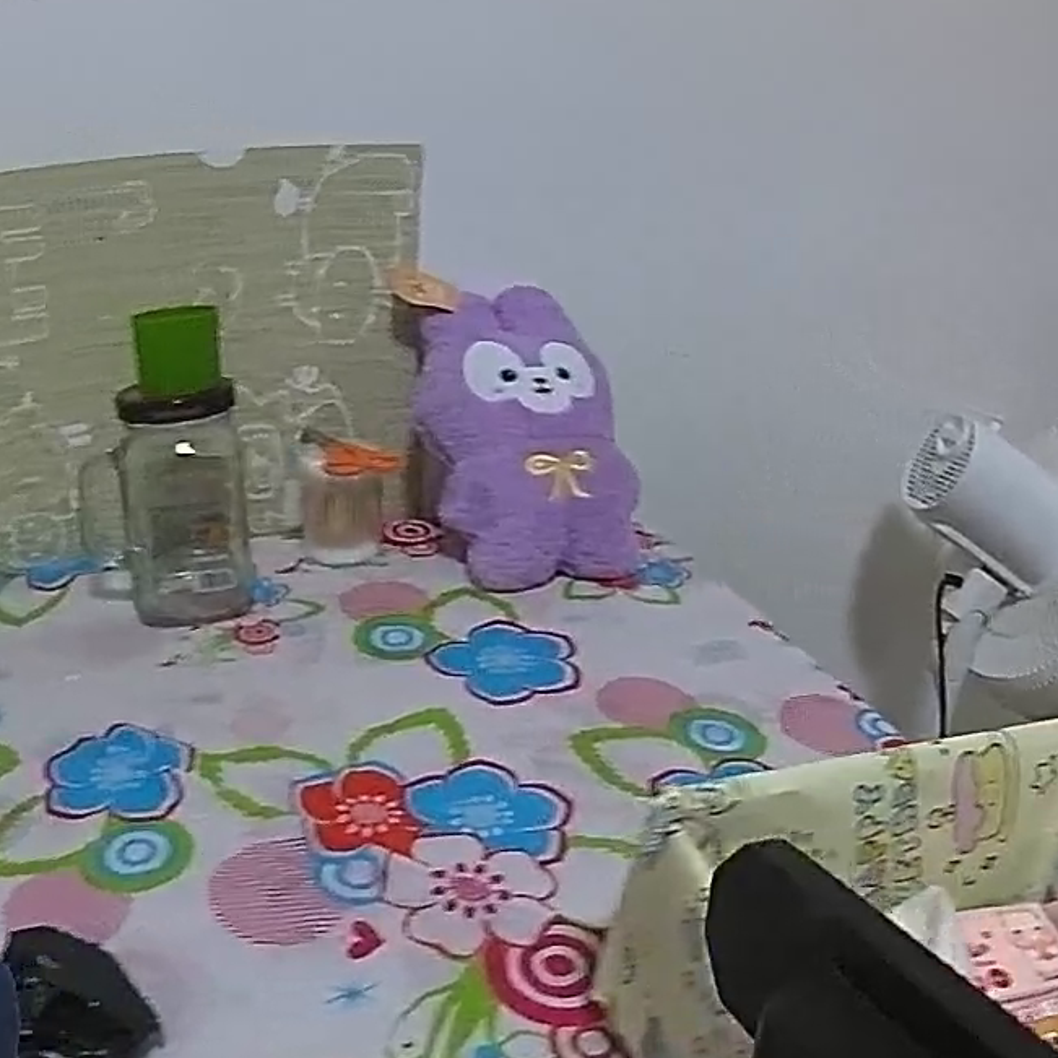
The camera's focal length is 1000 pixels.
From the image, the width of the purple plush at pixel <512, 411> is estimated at 12 cm.
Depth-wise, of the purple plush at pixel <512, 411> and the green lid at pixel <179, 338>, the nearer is the green lid.
